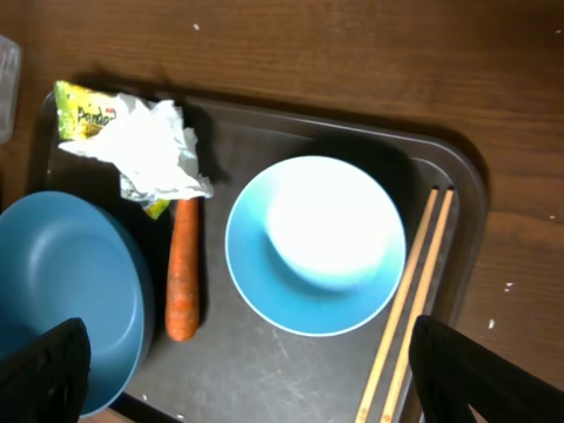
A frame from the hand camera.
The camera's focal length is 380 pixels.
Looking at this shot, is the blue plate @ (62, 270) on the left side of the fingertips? yes
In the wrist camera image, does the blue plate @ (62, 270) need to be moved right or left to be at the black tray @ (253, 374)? right
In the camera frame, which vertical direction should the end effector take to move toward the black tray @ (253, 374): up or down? down
